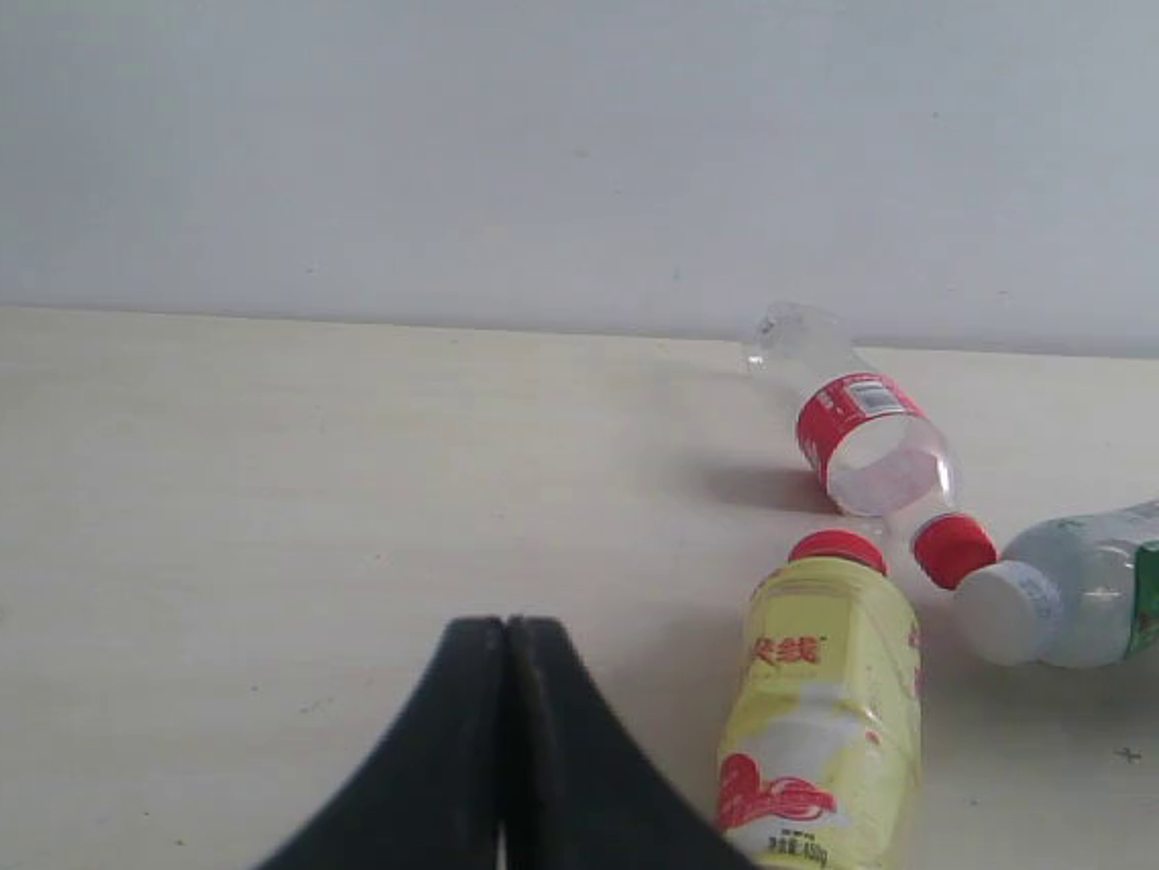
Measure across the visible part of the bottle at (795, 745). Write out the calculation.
Actual size ≈ 6.4 cm
Edge pixels: (723, 746), (920, 744)
Size in pixels = √((920 − 723)² + (746 − 744)²) = 197 px
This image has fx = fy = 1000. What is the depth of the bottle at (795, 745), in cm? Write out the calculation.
Distance = focal length × actual size / size in pixels = 1000 × 6.4 / 197 = 32.5 cm
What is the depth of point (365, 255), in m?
0.666
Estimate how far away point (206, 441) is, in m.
0.534
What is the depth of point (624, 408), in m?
0.613
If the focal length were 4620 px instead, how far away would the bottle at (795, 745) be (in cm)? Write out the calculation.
Distance = focal length × actual size / size in pixels = 4620 × 6.4 / 197 = 150.1 cm
